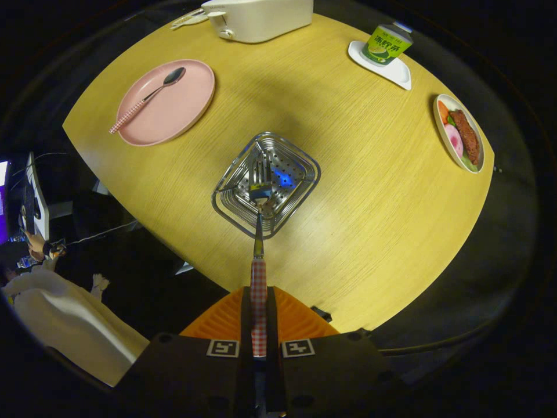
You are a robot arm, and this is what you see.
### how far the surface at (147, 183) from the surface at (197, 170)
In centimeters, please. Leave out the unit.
10.8

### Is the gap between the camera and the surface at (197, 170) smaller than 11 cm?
no

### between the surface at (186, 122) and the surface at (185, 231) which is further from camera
surface at (185, 231)

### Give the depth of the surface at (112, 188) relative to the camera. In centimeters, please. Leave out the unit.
28.2

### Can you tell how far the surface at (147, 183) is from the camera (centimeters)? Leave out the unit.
27.5

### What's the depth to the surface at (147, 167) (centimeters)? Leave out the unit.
26.9

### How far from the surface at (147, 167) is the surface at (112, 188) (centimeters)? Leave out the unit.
12.0

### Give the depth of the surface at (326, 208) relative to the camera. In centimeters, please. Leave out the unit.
26.9

